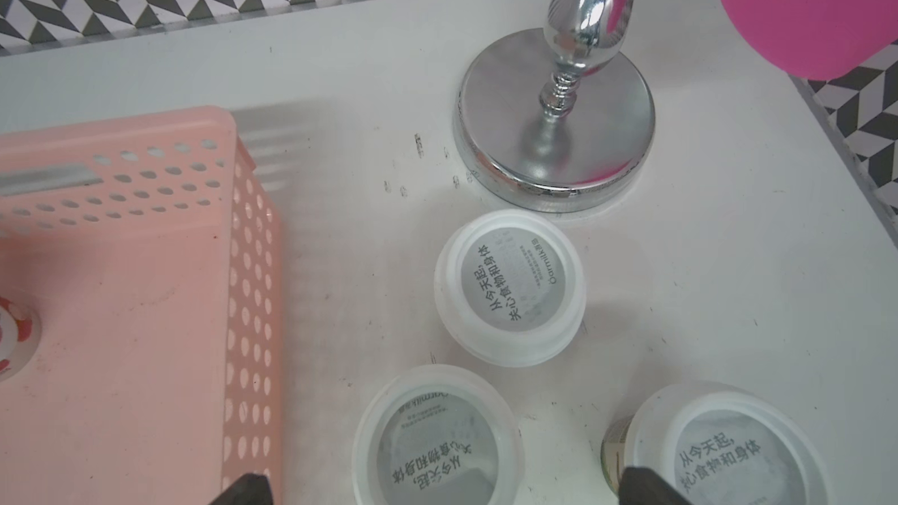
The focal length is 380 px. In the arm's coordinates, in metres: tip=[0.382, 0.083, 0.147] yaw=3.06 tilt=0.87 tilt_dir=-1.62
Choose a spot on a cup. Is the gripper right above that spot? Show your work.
Cup: pixel (435, 466)
Spot straight below the gripper: (428, 467)
Gap right in the picture: about 0.003 m
Gap up in the picture: about 0.001 m
Picture right, in the arm's axes = (cos(yaw), sin(yaw)) = (cos(3.06), sin(3.06)) = (-0.997, 0.082)
Picture up, in the arm's axes = (-sin(yaw), cos(yaw)) = (-0.082, -0.997)
Move = gap right * picture right + gap up * picture up = 0.003 * (-0.997, 0.082) + 0.001 * (-0.082, -0.997) = (-0.003, -0.001) m
New position = tip + move = (0.382, 0.083) + (-0.003, -0.001) = (0.379, 0.082) m
Length of the move = sqrt((-0.003)^2 + (-0.001)^2) = 0.003 m
Lined up (within 0.02 m)? 0.003 < 0.02, so yes
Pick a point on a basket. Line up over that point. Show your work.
Basket: pixel (247, 278)
Spot straight below the gripper: (428, 467)
Gap right in the picture: about -0.095 m
Gap up in the picture: about 0.083 m
Picture right, in the arm's axes = (cos(yaw), sin(yaw)) = (cos(3.06), sin(3.06)) = (-0.997, 0.082)
Picture up, in the arm's axes = (-sin(yaw), cos(yaw)) = (-0.082, -0.997)
Move = gap right * picture right + gap up * picture up = -0.095 * (-0.997, 0.082) + 0.083 * (-0.082, -0.997) = (0.088, -0.091) m
New position = tip + move = (0.382, 0.083) + (0.088, -0.091) = (0.470, -0.008) m
Length of the move = sqrt(0.088^2 + (-0.091)^2) = 0.127 m
Lined up to begin with (within 0.02 m)? 0.127 >= 0.02, so no
